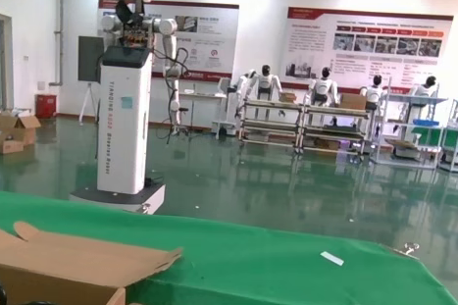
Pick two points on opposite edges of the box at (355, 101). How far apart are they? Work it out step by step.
True span ~ 36.5 cm
Edge pixels: (340, 100), (365, 103)
Span in the image = sqrt((365 - 340)**2 + (103 - 100)**2) = 25 px
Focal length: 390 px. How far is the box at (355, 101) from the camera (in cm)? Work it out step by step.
Distance from the camera = focal length * true span / span in the image = 390 * 36.5 / 25 = 569.4 cm
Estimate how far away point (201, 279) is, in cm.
56.7
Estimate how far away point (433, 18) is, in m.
5.73
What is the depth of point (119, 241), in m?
0.70
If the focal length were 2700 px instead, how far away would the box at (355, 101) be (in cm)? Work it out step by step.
Distance from the camera = focal length * true span / span in the image = 2700 * 36.5 / 25 = 3942.0 cm
